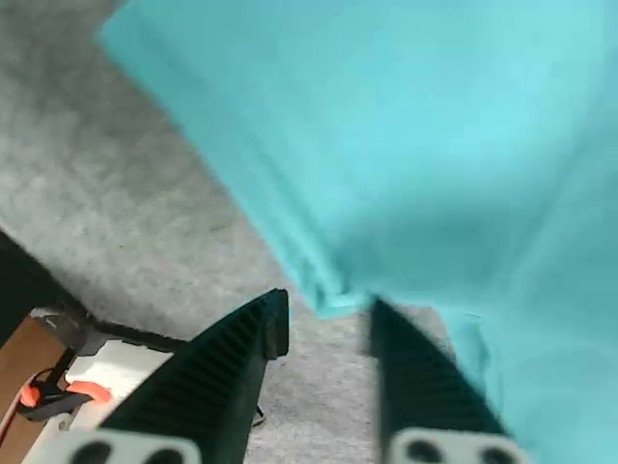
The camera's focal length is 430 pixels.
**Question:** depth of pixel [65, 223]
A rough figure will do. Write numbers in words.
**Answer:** eighteen centimetres

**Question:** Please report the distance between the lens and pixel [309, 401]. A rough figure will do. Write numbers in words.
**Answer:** twenty-five centimetres

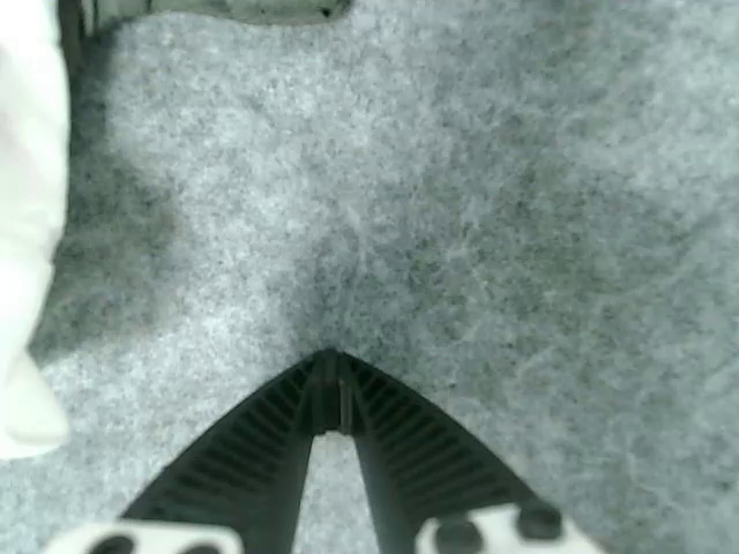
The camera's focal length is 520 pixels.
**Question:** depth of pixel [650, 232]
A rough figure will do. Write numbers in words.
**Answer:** eleven centimetres

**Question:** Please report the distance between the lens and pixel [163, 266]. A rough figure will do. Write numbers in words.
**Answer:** eleven centimetres

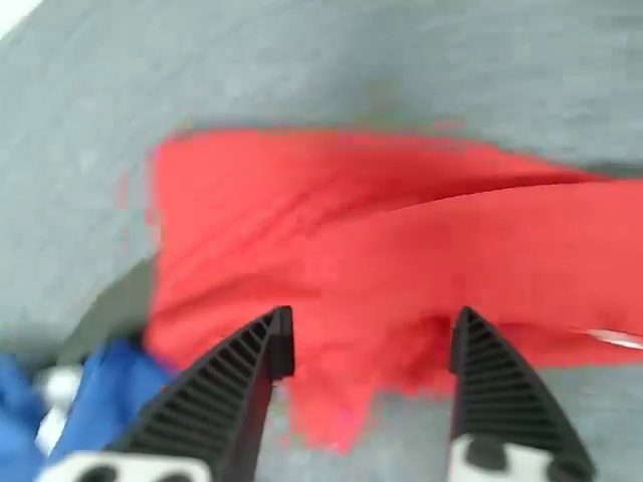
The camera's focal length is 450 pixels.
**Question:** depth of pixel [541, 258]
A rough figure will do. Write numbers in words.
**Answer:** twenty-five centimetres

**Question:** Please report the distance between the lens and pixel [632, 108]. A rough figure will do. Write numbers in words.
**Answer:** twenty-five centimetres

